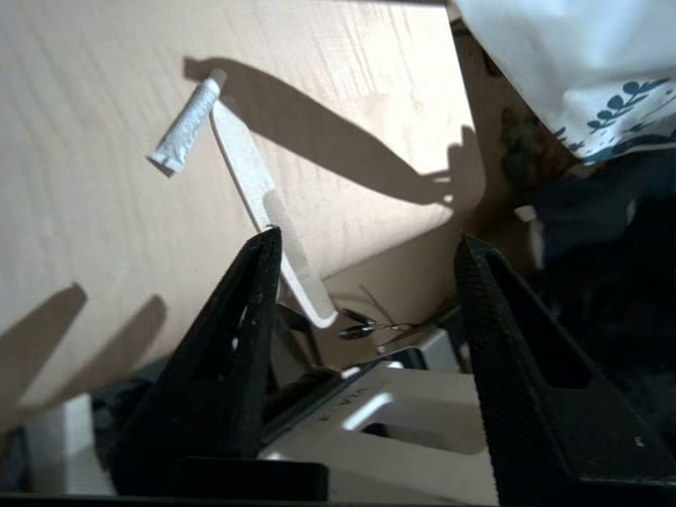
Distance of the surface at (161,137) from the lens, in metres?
Relative to the camera, the surface at (161,137) sits at a depth of 0.248 m.
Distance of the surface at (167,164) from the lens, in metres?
Relative to the camera, the surface at (167,164) sits at a depth of 0.245 m.
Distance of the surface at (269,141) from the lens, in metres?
Relative to the camera, the surface at (269,141) sits at a depth of 0.296 m.
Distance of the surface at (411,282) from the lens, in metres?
Relative to the camera, the surface at (411,282) sits at a depth of 1.507 m.
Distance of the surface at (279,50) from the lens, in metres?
Relative to the camera, the surface at (279,50) sits at a depth of 0.309 m.
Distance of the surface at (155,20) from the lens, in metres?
Relative to the camera, the surface at (155,20) sits at a depth of 0.252 m.
